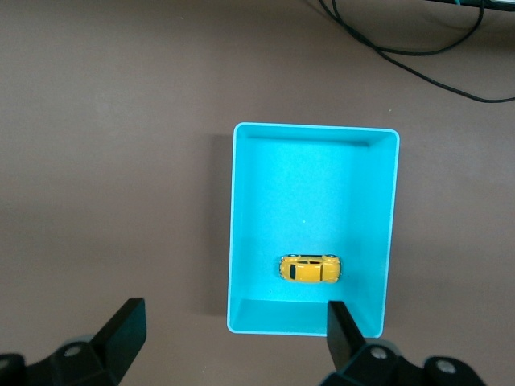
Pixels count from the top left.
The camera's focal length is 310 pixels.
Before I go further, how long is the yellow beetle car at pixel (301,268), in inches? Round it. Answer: 4 inches
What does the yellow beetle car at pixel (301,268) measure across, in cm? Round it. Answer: 5 centimetres
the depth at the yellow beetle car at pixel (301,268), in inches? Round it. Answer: 21 inches
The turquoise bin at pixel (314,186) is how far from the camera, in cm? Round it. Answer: 55 centimetres
